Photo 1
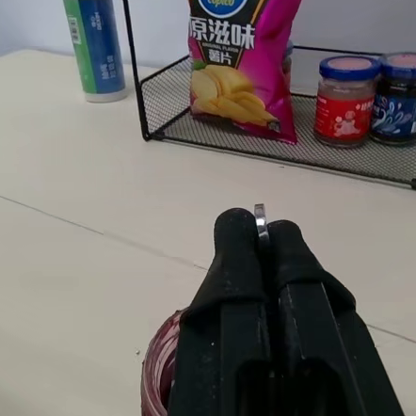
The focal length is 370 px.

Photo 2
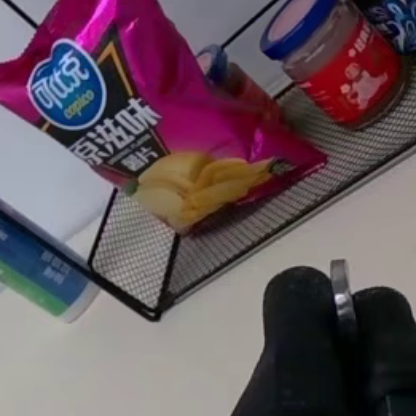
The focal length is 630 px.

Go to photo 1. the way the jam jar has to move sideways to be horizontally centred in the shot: left.
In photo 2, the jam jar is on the right.
